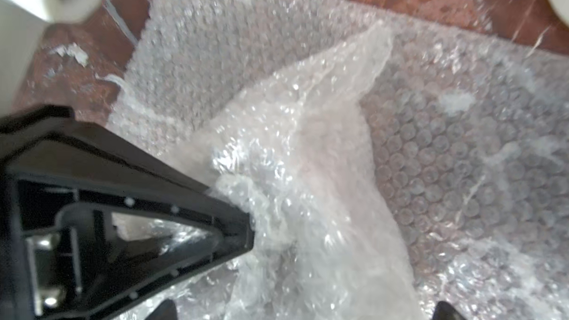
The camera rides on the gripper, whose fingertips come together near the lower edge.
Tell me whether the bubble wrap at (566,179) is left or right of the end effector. right
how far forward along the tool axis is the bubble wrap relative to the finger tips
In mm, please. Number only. 84
